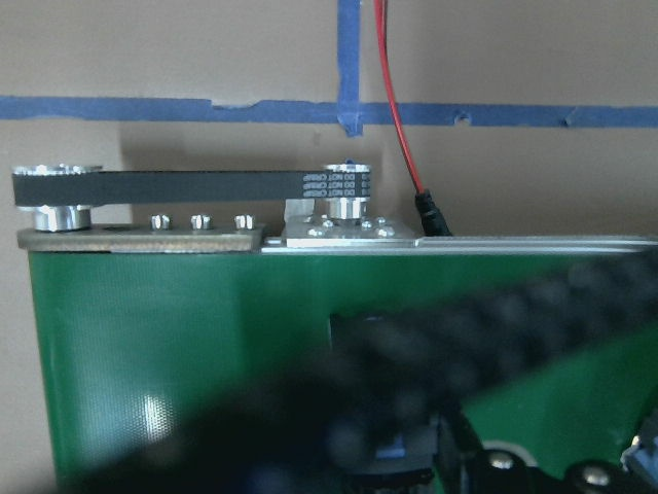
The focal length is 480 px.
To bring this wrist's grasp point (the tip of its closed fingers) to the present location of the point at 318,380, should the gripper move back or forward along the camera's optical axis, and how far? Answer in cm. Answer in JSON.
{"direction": "back", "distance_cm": 2.7}

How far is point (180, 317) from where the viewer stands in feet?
0.53

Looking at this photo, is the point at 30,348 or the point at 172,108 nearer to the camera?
the point at 172,108

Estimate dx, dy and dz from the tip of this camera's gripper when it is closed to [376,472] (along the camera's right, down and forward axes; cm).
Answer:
(0.1, 0.9, -1.9)

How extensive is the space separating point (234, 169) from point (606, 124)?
0.582 feet

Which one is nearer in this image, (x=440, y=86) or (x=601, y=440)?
(x=601, y=440)

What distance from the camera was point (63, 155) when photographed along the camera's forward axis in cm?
21.8

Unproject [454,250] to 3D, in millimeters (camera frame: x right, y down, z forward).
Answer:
(42, 1, 161)

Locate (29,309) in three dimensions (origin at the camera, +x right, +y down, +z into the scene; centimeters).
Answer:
(-14.8, 3.0, 23.3)

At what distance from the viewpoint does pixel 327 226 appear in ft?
0.60

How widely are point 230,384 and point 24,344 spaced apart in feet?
0.45

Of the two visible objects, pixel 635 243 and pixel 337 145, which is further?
pixel 337 145

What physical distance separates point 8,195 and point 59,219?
90 millimetres

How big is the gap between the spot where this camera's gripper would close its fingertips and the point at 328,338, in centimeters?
3.0

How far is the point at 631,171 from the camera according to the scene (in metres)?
0.23

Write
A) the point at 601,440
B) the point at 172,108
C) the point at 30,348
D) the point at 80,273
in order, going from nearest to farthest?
the point at 80,273
the point at 601,440
the point at 172,108
the point at 30,348

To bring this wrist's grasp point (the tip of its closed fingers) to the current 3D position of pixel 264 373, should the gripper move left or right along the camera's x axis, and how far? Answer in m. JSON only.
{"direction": "left", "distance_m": 0.036}

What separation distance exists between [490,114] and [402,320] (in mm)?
127

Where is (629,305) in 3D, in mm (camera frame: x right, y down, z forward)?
(98, 18, 156)

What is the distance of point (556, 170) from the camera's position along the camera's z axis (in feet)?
0.76

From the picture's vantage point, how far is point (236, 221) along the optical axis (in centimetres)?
16.5

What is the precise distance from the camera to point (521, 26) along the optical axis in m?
0.22

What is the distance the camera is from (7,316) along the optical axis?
0.765ft

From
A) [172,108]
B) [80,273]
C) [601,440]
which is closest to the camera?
[80,273]

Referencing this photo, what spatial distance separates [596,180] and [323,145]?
13.4 centimetres

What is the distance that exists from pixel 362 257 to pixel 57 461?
133mm

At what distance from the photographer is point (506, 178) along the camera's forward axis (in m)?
0.23
